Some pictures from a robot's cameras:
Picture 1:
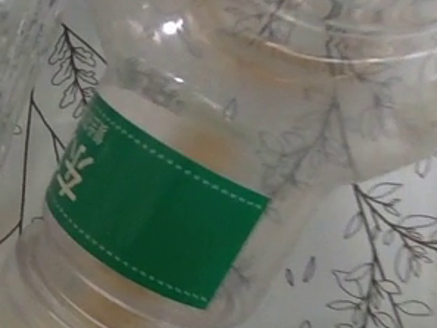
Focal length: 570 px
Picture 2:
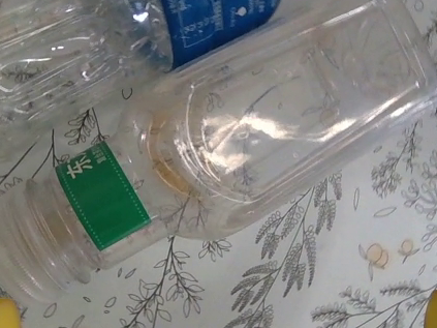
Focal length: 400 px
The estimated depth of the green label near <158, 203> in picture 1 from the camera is 76 mm.
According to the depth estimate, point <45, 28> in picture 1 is 119 mm from the camera.
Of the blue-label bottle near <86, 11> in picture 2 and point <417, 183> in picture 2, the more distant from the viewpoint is point <417, 183> in picture 2.
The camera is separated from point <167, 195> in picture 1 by 75 mm.
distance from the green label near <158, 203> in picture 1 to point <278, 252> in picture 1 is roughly 55 mm
